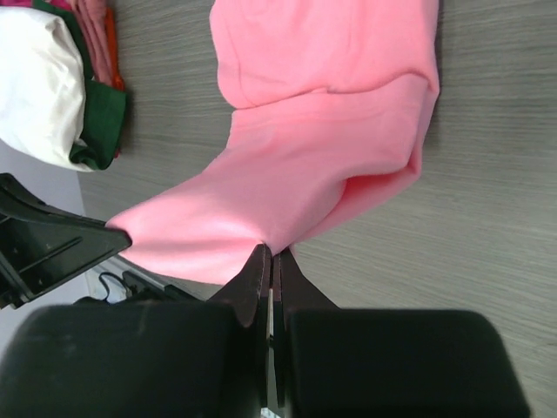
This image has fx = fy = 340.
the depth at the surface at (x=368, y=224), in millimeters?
300 mm

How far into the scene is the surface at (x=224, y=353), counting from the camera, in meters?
0.038 m

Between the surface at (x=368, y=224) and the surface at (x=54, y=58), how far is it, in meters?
0.442 m

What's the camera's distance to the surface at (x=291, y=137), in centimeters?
28.6 cm

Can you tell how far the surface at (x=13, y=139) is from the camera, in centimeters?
52.6 cm

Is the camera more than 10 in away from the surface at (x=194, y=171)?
yes

